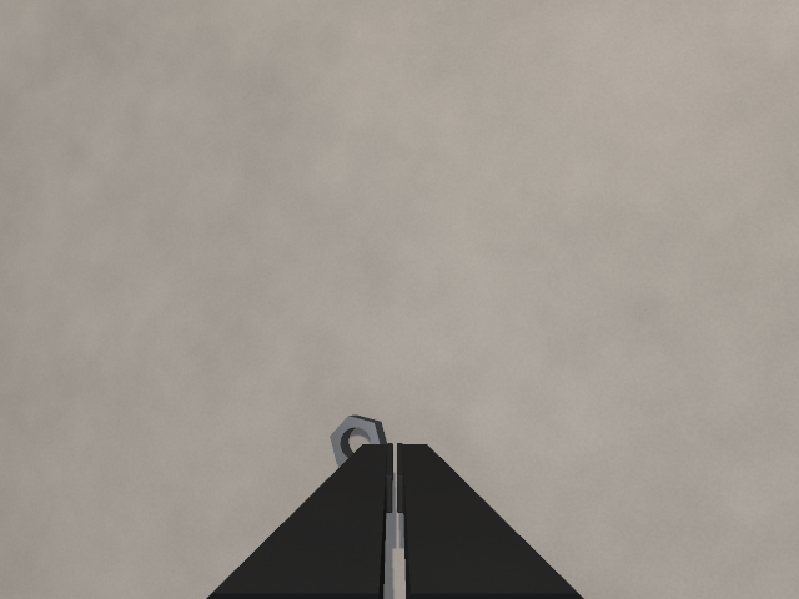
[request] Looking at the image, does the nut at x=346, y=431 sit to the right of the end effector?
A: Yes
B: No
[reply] B: No
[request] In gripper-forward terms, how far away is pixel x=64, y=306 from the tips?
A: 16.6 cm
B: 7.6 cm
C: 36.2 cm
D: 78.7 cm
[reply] B: 7.6 cm
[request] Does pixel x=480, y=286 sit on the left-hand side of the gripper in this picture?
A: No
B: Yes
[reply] A: No
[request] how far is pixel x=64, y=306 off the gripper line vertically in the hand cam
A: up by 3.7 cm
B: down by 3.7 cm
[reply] A: up by 3.7 cm
